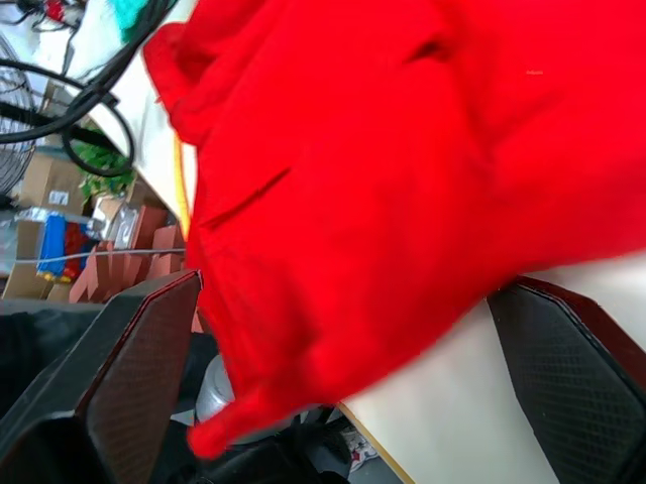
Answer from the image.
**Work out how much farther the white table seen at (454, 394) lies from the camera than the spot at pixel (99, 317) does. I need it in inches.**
1.3 inches.

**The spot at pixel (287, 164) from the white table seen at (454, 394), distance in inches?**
Just about 3.3 inches.

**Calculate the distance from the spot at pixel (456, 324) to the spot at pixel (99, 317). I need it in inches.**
The distance is about 3.3 inches.

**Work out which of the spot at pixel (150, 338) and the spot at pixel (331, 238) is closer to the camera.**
Pretty sure it's the spot at pixel (150, 338).

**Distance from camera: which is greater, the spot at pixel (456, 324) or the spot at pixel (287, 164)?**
It's the spot at pixel (287, 164).

